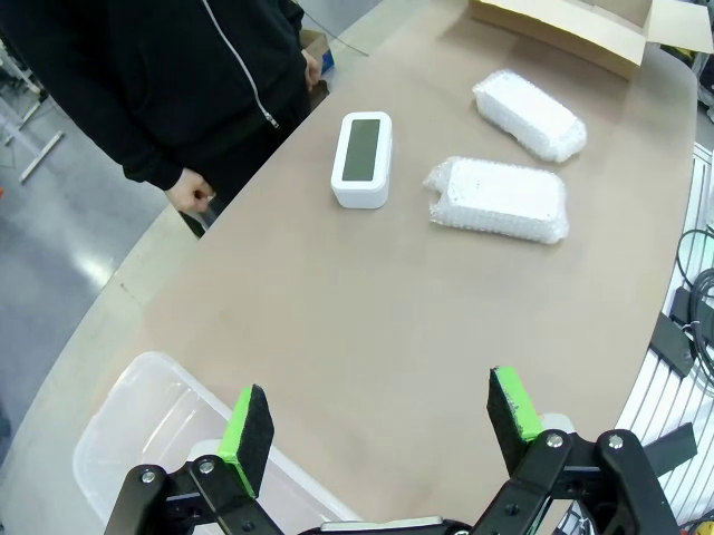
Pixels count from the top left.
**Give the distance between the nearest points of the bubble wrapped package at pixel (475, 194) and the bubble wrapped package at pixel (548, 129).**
0.046 m

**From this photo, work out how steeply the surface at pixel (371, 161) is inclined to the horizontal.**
1°

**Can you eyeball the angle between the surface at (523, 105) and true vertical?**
89°

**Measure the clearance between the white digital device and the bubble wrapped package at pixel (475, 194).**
0.047 m

